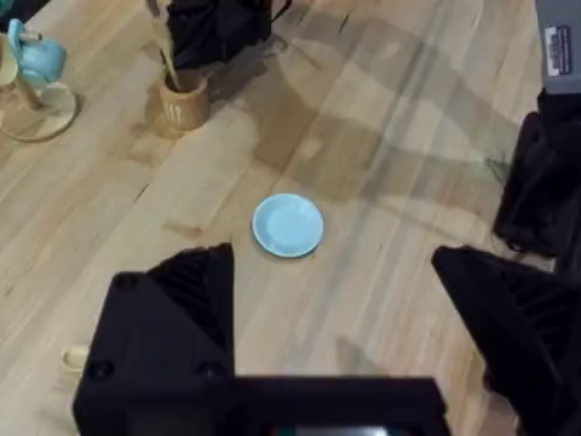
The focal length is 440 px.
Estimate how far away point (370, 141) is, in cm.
56.0
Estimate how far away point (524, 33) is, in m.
0.654
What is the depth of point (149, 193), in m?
0.521
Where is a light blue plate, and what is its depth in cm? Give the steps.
Pixel: (287, 224)
Opposite edges: (252, 225), (323, 225)
Size in the image = 323 - 252 = 71 px
Actual size: about 8.0 cm
Depth = focal length * actual size / size in the image = 440 * 8.0 / 71 = 49.6 cm
